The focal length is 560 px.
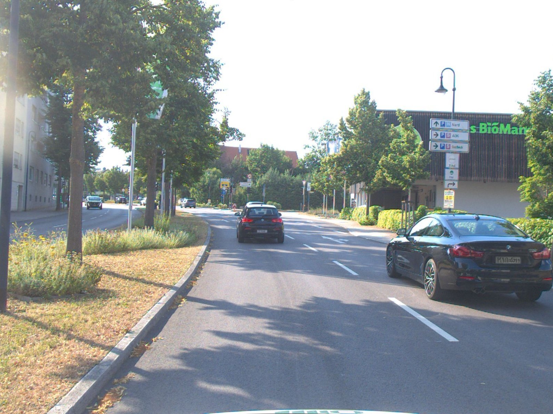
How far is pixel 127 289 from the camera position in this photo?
8999mm

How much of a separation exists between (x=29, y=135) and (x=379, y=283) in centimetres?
4815

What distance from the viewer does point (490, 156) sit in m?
45.7

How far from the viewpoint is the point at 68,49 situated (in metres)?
9.33

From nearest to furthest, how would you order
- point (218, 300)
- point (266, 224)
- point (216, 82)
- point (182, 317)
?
point (182, 317)
point (218, 300)
point (266, 224)
point (216, 82)

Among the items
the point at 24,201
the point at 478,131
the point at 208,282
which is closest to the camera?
the point at 208,282

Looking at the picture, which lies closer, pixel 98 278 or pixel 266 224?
pixel 98 278

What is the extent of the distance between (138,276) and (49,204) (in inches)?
2410

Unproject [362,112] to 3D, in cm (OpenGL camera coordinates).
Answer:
(590, 623, -3828)

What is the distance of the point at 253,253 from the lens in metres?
17.1

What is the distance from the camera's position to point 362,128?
122 ft

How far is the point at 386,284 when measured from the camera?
1080 centimetres

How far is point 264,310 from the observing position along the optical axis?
26.4 ft

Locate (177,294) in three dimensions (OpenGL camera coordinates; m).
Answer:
(-1.57, -1.32, -8.91)

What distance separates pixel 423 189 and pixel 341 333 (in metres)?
51.8

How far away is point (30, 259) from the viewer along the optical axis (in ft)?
29.8

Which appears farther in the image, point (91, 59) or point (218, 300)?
point (91, 59)

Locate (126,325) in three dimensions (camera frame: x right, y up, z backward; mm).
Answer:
(-1746, -1317, -6552)

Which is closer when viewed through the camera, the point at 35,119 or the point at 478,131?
the point at 478,131

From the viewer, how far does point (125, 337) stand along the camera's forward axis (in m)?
5.95

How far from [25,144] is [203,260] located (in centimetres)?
4054

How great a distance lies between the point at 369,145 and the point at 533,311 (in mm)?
33505

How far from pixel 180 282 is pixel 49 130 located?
60964 millimetres
